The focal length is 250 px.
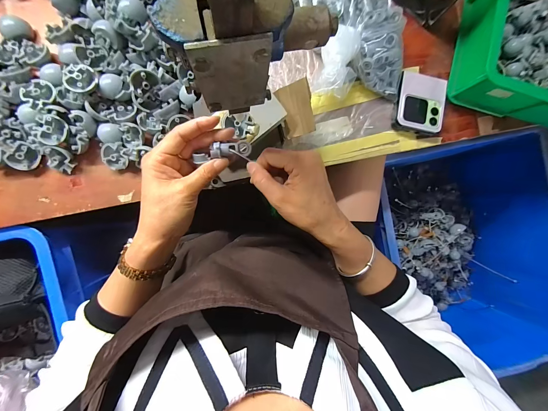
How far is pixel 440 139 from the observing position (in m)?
0.418

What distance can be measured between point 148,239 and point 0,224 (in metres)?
0.263

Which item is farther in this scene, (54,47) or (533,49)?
(533,49)

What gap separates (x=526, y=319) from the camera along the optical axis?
0.690 metres

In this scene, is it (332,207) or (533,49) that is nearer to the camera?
(332,207)

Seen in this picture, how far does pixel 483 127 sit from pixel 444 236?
0.938ft

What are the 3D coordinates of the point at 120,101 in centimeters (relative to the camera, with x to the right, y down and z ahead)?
(-21.2, -14.5, 34.0)

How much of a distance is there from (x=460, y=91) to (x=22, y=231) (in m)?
0.692

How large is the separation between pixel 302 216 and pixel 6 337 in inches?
23.36

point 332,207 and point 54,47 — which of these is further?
point 54,47

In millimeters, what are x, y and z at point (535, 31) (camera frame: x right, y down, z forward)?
(451, -300, 423)

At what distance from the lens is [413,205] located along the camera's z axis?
0.636 m

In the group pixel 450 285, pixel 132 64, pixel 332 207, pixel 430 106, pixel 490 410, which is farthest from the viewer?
pixel 450 285

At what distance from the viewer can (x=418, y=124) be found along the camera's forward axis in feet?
1.294

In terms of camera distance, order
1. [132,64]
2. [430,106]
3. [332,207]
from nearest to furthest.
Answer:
[332,207], [132,64], [430,106]

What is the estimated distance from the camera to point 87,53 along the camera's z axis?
1.072 ft

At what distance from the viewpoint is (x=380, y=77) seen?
1.229 ft

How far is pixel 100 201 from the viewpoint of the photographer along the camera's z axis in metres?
0.352

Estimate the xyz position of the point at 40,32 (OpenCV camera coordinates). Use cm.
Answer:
(-33.3, -24.6, 35.0)

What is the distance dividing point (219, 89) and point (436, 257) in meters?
0.660

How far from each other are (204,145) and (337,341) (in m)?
0.223

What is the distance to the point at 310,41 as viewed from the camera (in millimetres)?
193

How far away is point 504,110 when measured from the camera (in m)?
0.412
